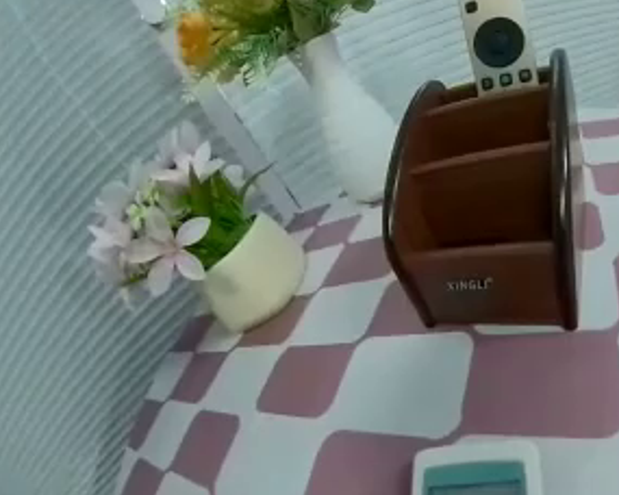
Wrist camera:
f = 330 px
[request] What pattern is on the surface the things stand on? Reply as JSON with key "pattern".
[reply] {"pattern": "checkered"}
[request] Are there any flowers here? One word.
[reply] Yes
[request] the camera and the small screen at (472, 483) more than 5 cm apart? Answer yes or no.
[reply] yes
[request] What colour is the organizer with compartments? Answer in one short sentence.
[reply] The organizer is reddish brown.
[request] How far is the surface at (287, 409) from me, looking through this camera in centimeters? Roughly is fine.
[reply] 23 cm
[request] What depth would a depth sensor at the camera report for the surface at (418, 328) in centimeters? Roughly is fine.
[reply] 21 cm
